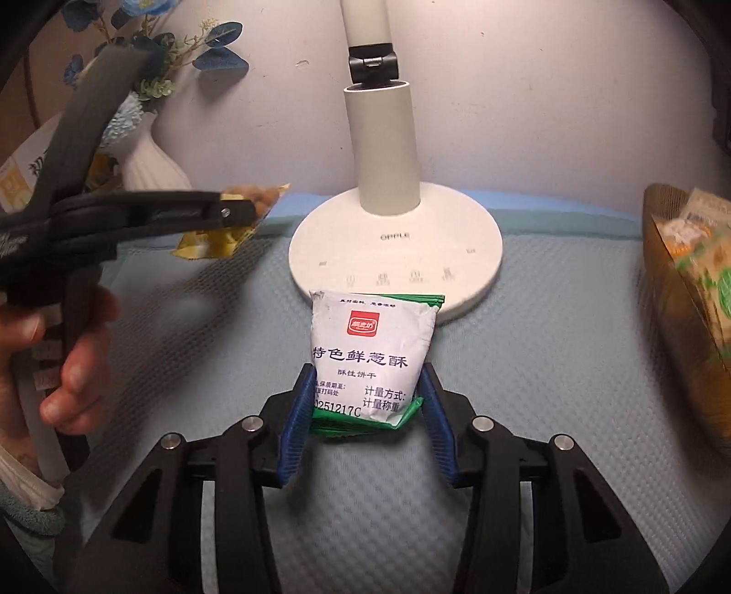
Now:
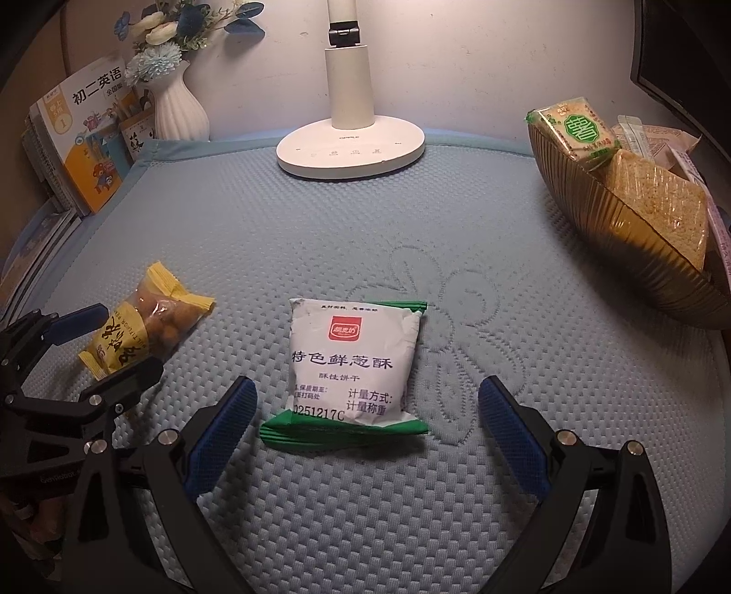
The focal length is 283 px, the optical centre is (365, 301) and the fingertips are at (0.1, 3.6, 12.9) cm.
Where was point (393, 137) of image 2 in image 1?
[459, 235]
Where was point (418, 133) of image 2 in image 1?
[491, 226]
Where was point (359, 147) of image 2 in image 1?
[418, 264]
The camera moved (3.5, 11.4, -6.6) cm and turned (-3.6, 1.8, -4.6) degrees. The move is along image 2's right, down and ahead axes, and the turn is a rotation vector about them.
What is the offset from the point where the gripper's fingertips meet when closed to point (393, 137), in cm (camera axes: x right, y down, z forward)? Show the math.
Same point in image 1: (459, 235)
Lens distortion: too large to triangulate
Depth ≈ 25.3 cm
Right of the camera ≈ 2.8 cm
Down from the camera ≈ -16.8 cm
From the fingertips = (right, down, depth) - fingertips = (2.8, -16.8, 25.3) - (0.1, 3.6, 12.9) = (2.7, -20.4, 12.4) cm
Between the fingers? no
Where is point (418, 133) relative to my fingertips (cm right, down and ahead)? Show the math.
Same point in image 1: (491, 226)
Lens distortion: too large to triangulate
Depth ≈ 25.9 cm
Right of the camera ≈ 5.6 cm
Down from the camera ≈ -17.9 cm
From the fingertips = (right, down, depth) - fingertips = (5.6, -17.9, 25.9) - (0.1, 3.6, 12.9) = (5.5, -21.5, 13.0) cm
Between the fingers? no
